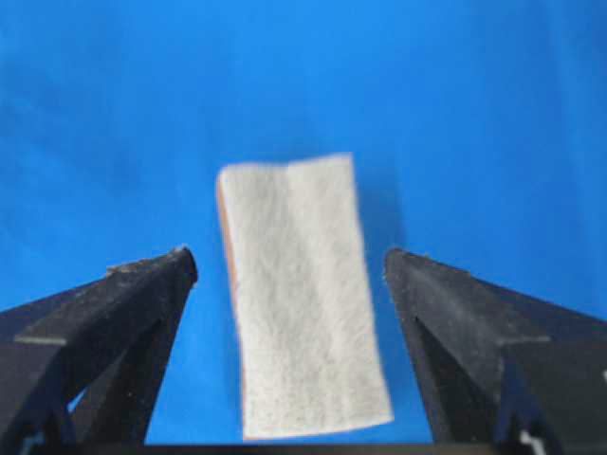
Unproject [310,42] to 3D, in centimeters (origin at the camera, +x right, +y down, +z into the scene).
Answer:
(0.5, -9.6, 30.5)

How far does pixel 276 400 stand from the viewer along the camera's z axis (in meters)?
0.24

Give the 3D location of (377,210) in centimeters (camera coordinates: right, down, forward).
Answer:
(3.6, -1.2, 28.6)

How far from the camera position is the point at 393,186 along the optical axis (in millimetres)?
289

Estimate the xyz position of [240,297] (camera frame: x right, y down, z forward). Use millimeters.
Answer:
(-23, 24, 244)

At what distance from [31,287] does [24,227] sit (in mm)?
28

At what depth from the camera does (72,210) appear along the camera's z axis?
276 mm

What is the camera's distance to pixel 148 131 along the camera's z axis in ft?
0.94

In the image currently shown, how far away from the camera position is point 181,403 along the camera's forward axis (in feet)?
0.85

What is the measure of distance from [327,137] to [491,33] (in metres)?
0.10

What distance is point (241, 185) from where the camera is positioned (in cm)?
25.8

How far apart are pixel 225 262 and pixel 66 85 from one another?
114 millimetres

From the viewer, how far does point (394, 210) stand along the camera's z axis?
0.939 feet

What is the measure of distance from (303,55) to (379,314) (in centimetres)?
13.1

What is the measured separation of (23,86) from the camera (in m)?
0.29

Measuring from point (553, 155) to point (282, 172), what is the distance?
0.443 feet

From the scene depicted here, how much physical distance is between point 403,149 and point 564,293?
0.10m

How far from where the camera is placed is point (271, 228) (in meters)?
0.26
